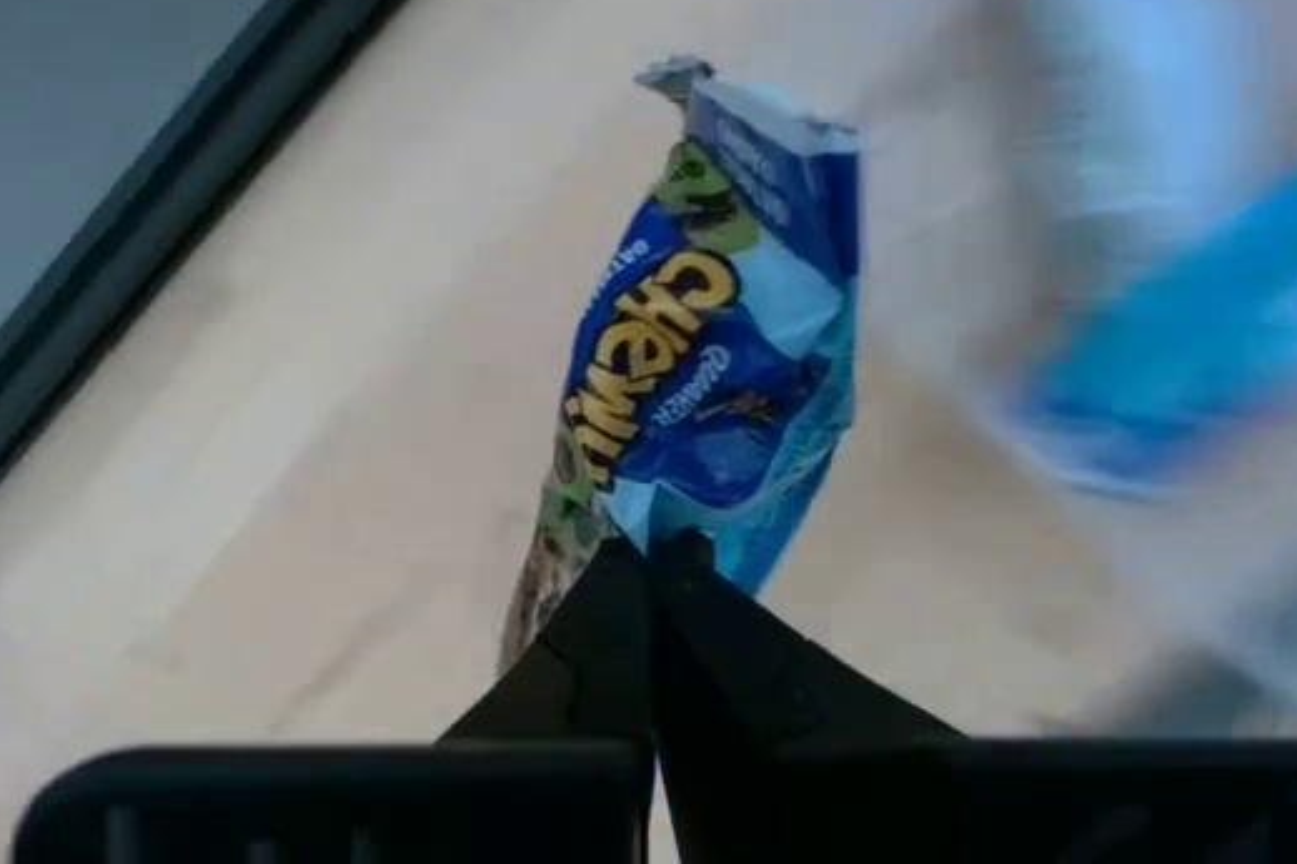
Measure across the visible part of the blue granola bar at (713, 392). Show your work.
Real size: about 3.7 cm
Edges: (569, 358), (846, 425)
Apparent size = sqrt((846 - 569)^2 + (425 - 358)^2) = 285 px
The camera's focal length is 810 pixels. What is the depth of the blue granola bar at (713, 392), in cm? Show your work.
Distance from the camera = focal length * real size / apparent size = 810 * 3.7 / 285 = 10.5 cm
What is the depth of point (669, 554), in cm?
10.0
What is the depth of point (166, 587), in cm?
25.2
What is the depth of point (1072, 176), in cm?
20.1
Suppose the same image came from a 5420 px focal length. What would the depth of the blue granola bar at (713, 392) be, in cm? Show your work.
Distance from the camera = focal length * real size / apparent size = 5420 * 3.7 / 285 = 70.4 cm
